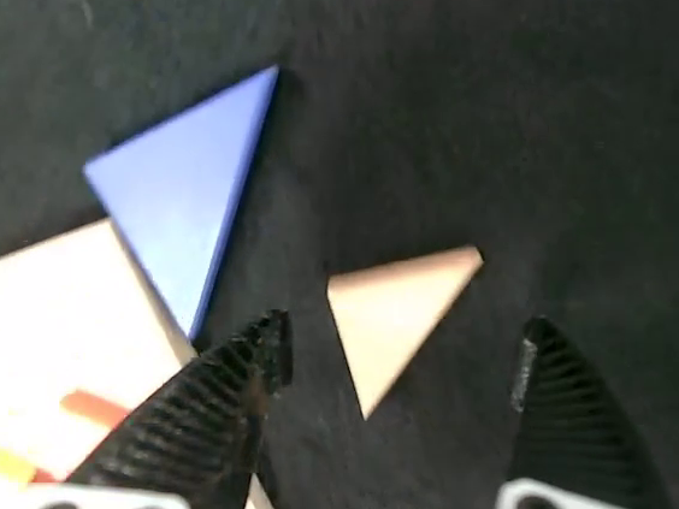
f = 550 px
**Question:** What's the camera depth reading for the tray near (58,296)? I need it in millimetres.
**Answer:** 140 millimeters

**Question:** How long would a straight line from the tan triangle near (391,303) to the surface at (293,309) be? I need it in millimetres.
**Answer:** 28 millimeters

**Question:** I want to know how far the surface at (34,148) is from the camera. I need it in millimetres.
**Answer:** 129 millimeters

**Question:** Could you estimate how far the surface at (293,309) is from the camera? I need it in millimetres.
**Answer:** 138 millimeters

